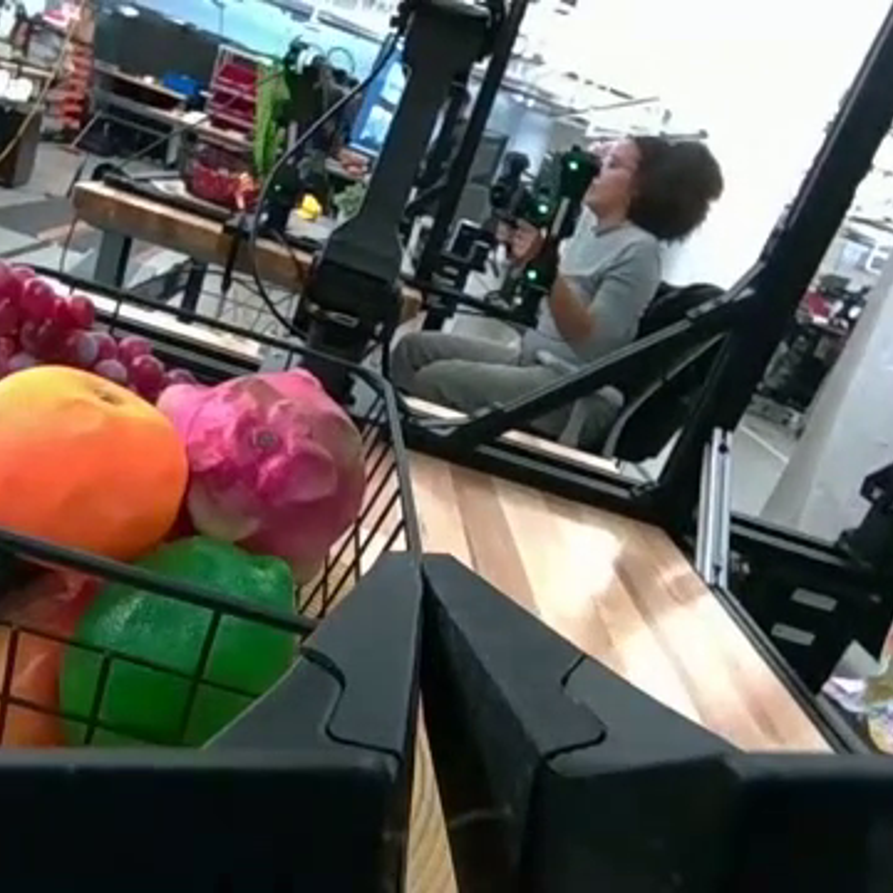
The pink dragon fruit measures 68 mm across.
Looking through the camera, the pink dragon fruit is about 299 mm away.
